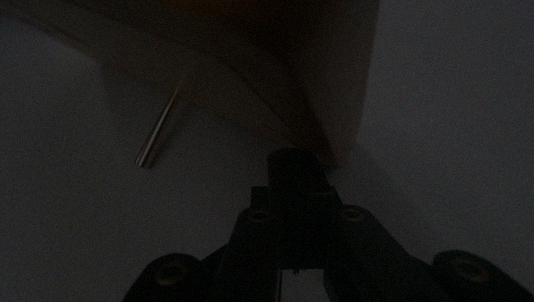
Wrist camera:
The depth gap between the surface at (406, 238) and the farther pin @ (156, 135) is 35mm.
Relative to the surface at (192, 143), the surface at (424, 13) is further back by 37mm.
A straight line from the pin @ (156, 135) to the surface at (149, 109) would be 20mm long.
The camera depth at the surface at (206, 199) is 129mm.
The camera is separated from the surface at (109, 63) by 167mm.
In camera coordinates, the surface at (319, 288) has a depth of 107mm.
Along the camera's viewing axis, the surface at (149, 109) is 158mm out.
